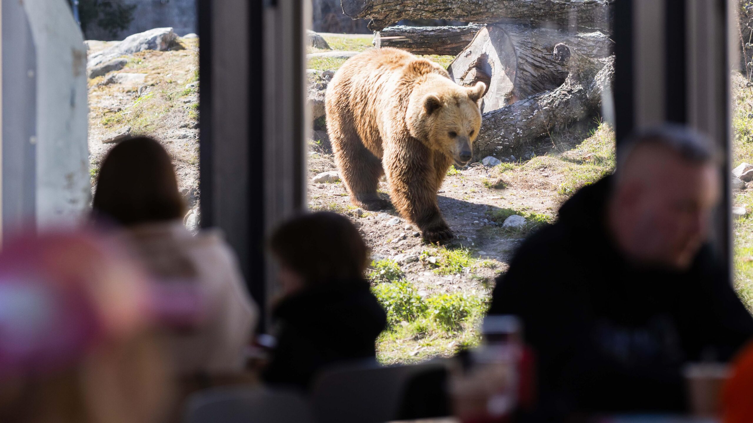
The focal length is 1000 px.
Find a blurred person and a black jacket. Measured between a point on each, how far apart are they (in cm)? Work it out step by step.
Blurred person: at (178, 261), depth ≈ 233.5 cm
Black jacket: at (323, 331), depth ≈ 248.0 cm
Offset in the image plane ≈ 37.7 cm
Depth offset = 248.0 - 233.5 = 14.5 cm
Straight-line distance = sqrt(offset in the image plane^2 + depth offset^2) = sqrt(37.7^2 + 14.5^2) = 40.4 cm
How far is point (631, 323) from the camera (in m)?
2.425
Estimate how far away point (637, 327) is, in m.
2.419
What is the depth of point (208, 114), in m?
3.052
